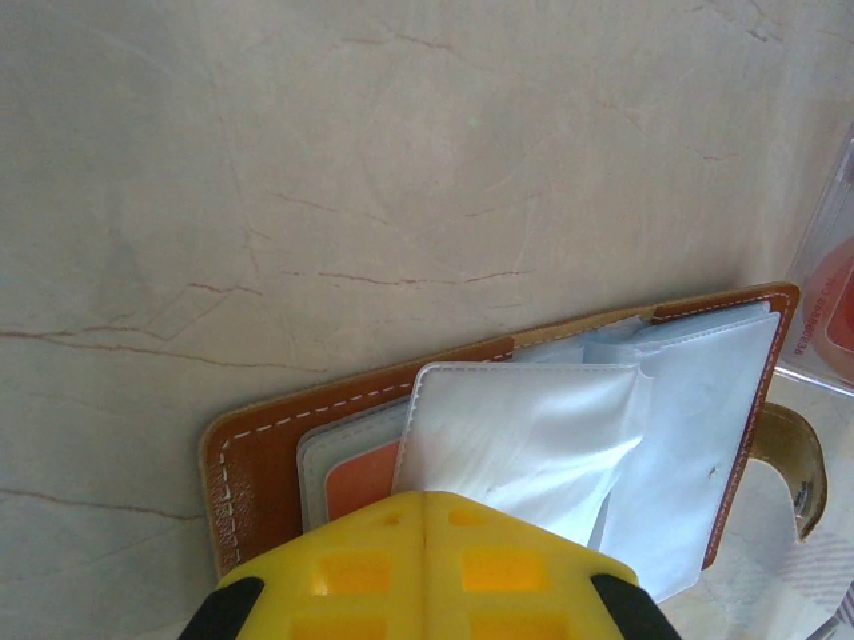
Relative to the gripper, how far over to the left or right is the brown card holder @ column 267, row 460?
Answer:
About 2.3 cm to the left.
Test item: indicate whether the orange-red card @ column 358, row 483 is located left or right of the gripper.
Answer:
That's left.
